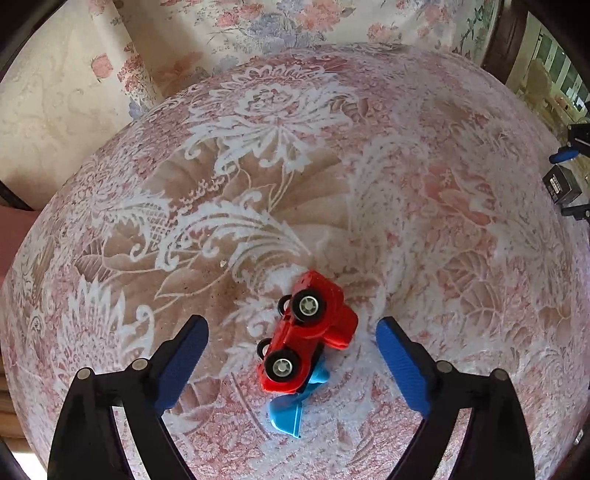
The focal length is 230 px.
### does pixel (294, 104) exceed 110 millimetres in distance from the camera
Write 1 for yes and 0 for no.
1

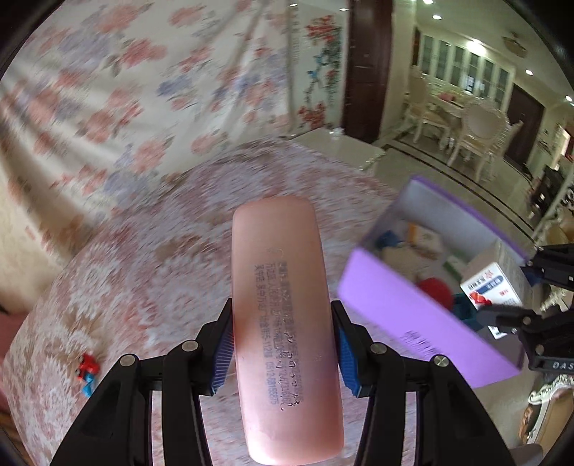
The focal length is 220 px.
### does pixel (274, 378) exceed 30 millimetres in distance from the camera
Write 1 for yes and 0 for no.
1

